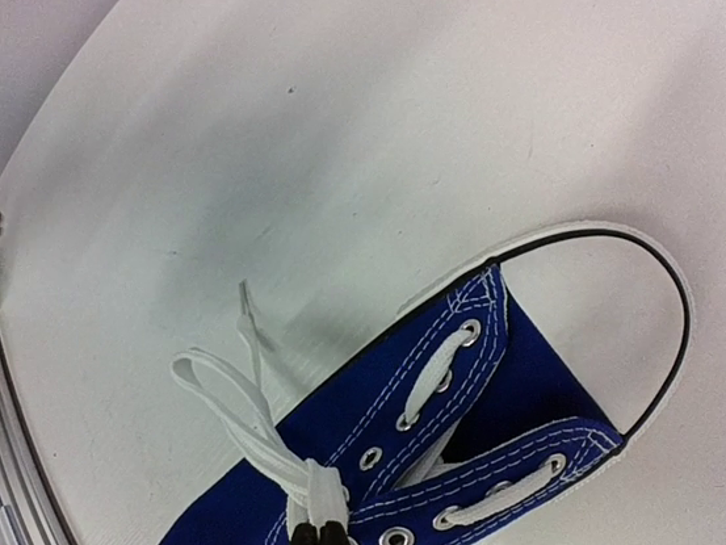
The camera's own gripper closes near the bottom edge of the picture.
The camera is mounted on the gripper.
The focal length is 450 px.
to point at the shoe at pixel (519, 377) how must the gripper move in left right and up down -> 5.7 centimeters right, then 1.4 centimeters up
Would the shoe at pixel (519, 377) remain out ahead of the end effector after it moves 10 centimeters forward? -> no
